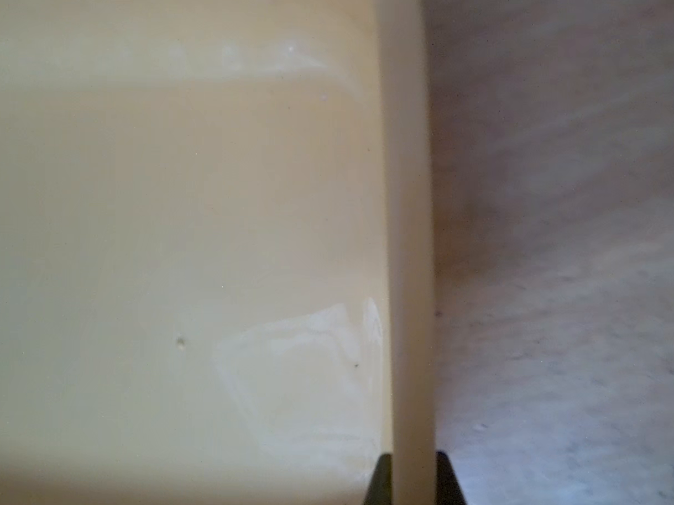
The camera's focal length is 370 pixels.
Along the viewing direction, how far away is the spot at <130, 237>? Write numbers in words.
sixteen centimetres
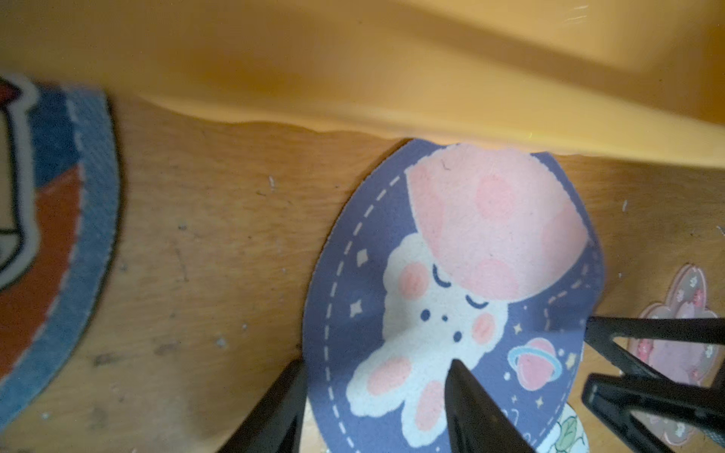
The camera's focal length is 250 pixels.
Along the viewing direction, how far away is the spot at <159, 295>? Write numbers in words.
eight centimetres
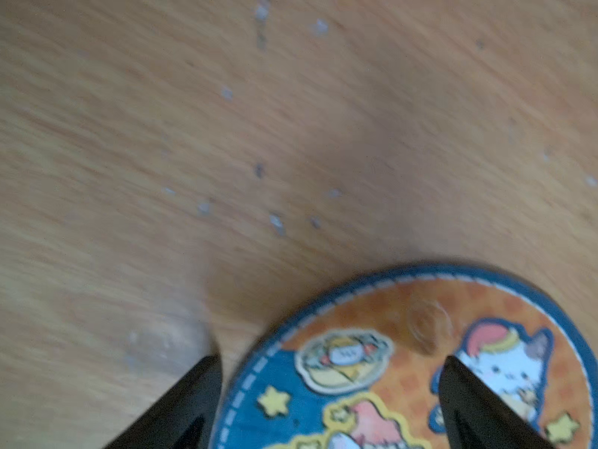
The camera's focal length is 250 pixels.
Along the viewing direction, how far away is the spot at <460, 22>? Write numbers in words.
eight centimetres
